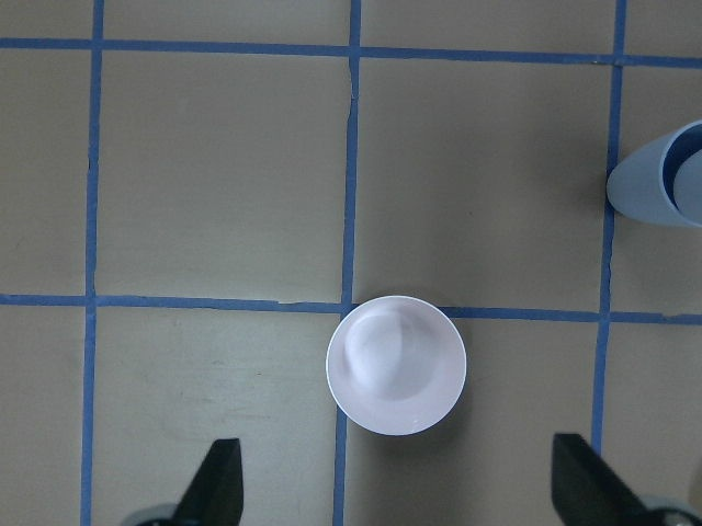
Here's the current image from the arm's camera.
Could you tell me how far apart the spot at <604, 430> and the spot at <301, 439> really are in inches? Roughly is fine. Answer: 11 inches
quick q: the spot at <599, 184> under 40 inches from the cam? (Y/N) Answer: Y
distance from camera to the spot at <260, 56> in inches? Roughly is fine. Answer: 18 inches
If I'm looking through this camera, how far away is the spot at <604, 430> in inches? Roughly is fine. Answer: 19 inches
